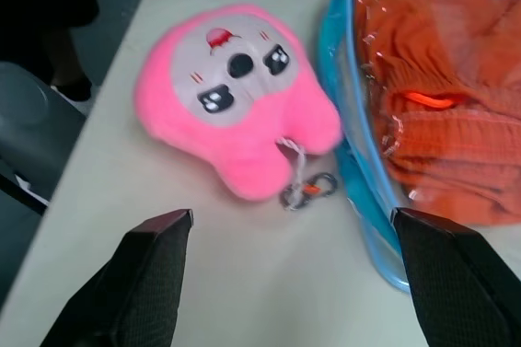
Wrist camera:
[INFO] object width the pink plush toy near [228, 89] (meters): 0.081
